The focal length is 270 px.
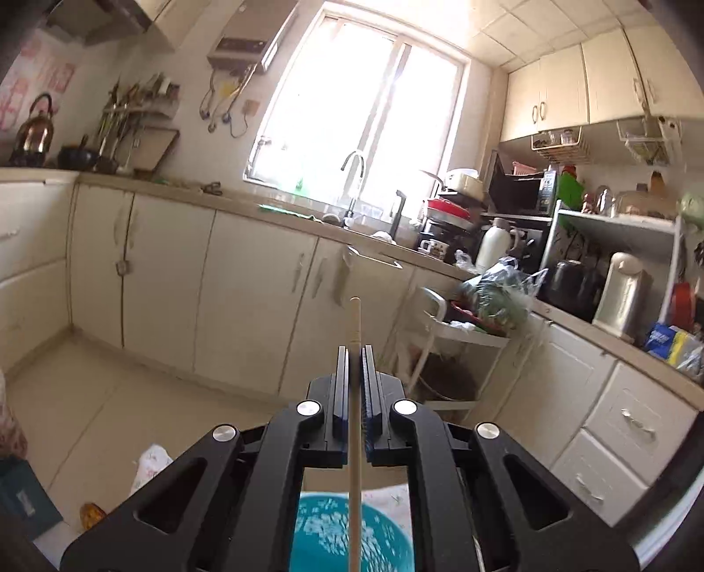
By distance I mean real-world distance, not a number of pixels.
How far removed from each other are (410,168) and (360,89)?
22.82 inches

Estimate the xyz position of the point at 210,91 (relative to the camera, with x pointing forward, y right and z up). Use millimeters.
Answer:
(1043, -761, 1059)

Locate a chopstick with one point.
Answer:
(355, 440)

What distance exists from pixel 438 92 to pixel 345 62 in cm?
63.4

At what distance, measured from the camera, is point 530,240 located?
39.95 inches

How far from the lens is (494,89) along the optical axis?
4.172ft

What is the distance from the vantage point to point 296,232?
2.830 feet

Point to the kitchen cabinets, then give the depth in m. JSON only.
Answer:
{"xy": [176, 273], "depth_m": 0.816}

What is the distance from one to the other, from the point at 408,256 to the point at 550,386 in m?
0.668

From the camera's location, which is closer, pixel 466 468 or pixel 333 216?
pixel 466 468

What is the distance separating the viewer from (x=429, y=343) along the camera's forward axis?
0.779 metres

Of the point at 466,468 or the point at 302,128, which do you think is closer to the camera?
the point at 466,468

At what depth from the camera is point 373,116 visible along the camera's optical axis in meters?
1.362

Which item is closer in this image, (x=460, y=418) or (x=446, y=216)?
(x=460, y=418)

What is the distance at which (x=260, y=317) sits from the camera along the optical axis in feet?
2.996

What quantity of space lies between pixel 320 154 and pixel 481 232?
3.041ft

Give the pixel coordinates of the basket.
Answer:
(348, 537)

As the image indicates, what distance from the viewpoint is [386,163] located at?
4.750 feet

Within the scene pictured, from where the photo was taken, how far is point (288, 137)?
1.283 meters

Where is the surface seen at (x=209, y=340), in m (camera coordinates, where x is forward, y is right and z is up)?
(0.899, -0.526, -0.203)
